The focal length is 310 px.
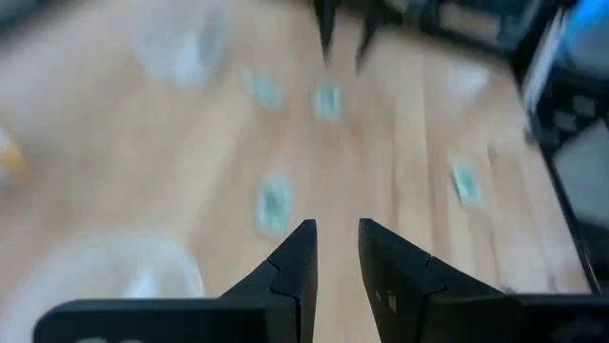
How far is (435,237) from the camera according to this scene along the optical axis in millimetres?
321

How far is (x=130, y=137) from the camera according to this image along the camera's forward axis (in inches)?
12.39

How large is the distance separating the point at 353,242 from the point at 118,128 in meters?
0.27

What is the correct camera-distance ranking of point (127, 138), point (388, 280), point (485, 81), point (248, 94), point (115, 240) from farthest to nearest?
point (485, 81), point (248, 94), point (127, 138), point (115, 240), point (388, 280)

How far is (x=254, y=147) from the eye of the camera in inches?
13.39

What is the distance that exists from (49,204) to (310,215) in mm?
230

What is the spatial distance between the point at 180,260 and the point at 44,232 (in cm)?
11.1

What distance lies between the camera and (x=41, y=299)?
0.731ft

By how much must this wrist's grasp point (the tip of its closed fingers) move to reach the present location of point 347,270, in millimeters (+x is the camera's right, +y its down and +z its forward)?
(27, 68, 173)

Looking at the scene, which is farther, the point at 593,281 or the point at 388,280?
the point at 593,281

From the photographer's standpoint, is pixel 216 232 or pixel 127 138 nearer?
pixel 216 232

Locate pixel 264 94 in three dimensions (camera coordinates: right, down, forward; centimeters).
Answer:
(-5.5, -10.2, 39.3)

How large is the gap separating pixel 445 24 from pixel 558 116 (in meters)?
0.31

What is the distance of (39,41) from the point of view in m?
0.37

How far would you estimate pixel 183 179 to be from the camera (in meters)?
0.30

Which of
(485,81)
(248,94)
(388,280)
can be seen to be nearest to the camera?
(388,280)

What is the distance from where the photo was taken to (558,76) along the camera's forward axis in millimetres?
578

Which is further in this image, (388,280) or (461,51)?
(461,51)

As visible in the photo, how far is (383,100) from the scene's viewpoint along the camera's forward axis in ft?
1.44

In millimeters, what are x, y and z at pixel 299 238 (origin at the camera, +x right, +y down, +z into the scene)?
(-2, 18, 88)

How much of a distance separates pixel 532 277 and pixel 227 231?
31.4 cm

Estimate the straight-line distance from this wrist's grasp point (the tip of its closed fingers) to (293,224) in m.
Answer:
0.19

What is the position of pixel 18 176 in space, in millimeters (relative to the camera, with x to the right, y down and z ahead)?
(-255, 2, 269)

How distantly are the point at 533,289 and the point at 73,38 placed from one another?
23.57 inches

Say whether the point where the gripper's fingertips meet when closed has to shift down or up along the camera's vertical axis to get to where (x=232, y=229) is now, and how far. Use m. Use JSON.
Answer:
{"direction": "down", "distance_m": 0.031}

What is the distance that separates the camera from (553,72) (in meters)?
0.57

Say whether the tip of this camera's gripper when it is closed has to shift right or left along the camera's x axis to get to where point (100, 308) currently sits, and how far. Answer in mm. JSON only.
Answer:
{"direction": "left", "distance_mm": 34}
